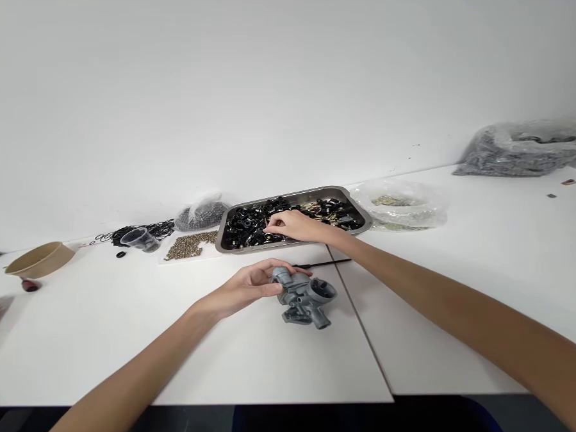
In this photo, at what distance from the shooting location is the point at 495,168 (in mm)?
483

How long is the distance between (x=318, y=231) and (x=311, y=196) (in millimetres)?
245

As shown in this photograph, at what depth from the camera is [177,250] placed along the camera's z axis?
470 mm

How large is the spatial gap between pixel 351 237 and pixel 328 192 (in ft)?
0.780

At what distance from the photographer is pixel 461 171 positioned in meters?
0.526

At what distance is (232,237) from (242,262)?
7.5 centimetres

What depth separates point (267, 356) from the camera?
0.260 meters

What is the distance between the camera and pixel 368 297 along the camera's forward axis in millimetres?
305

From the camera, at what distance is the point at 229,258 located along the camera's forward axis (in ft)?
1.397

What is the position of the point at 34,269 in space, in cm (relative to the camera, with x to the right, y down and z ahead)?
(-75.2, 21.0, 49.7)

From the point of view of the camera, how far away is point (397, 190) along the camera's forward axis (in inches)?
18.10

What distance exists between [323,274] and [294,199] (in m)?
0.283

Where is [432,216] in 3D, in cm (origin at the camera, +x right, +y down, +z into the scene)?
(23.8, 0.0, 36.9)

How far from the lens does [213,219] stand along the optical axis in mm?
500

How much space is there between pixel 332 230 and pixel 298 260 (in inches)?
3.92

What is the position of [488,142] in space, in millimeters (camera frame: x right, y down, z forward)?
(424, -208, 487)

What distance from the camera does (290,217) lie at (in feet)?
1.182
